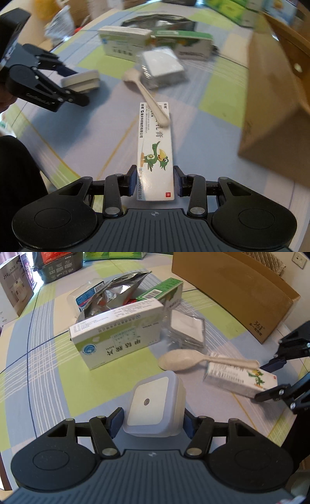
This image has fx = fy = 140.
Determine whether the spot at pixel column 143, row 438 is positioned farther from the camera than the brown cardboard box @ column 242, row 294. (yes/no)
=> no
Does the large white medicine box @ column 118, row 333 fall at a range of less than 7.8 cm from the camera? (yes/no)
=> no
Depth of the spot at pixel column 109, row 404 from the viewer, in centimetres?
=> 18.2
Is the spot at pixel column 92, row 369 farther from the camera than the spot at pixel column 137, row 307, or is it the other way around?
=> spot at pixel column 92, row 369
